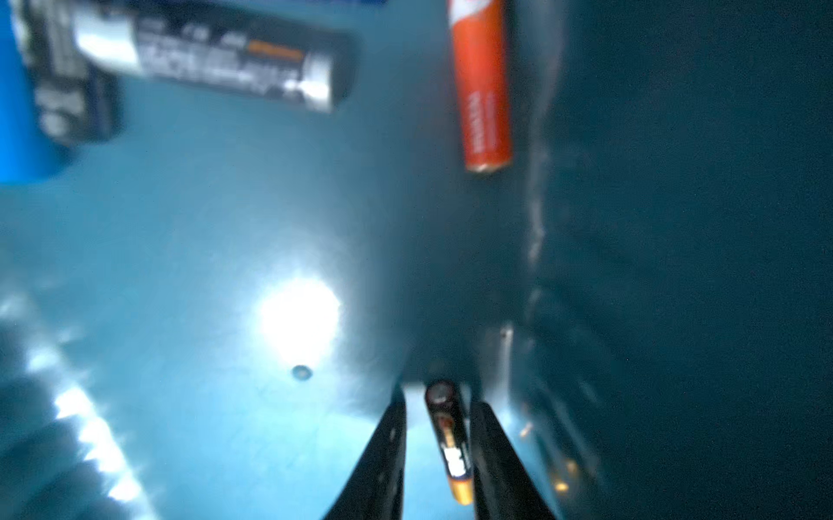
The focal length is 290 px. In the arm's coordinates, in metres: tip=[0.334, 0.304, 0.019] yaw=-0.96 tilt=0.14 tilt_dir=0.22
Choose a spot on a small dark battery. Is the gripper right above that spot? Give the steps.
Small dark battery: at (444, 405)
Going straight down, the gripper lands at: (439, 424)
Gap right in the picture: about 0.001 m
Gap up in the picture: about 0.010 m
Picture right, in the arm's axes = (cos(yaw), sin(yaw)) = (cos(-0.96), sin(-0.96)) = (0.574, -0.819)
Picture up, in the arm's axes = (-sin(yaw), cos(yaw)) = (0.819, 0.574)
Move = gap right * picture right + gap up * picture up = 0.001 * (0.574, -0.819) + 0.010 * (0.819, 0.574) = (0.009, 0.005) m
New position = tip + move = (0.334, 0.304) + (0.009, 0.005) = (0.343, 0.309) m
Distance to move = sqrt(0.009^2 + 0.005^2) = 0.010 m
Lined up (within 0.02 m)? 0.010 < 0.02, so yes
